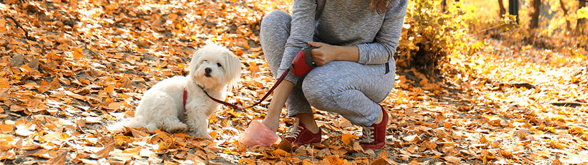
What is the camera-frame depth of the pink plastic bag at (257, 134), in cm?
240.8
